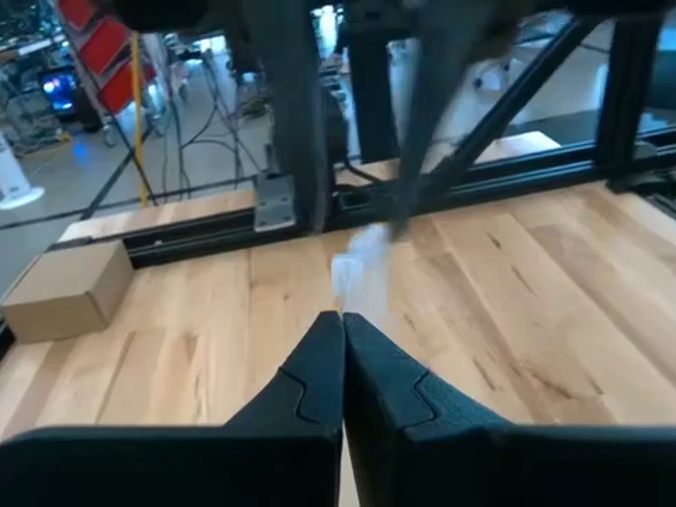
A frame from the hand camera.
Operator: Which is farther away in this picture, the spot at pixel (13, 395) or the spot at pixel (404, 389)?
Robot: spot at pixel (13, 395)
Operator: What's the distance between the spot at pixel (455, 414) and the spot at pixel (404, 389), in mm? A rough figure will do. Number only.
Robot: 9
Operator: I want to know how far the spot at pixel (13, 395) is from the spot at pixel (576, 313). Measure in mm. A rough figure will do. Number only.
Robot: 521
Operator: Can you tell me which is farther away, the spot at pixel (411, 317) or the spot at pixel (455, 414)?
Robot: spot at pixel (411, 317)
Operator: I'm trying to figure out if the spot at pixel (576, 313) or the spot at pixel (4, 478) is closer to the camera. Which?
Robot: spot at pixel (4, 478)
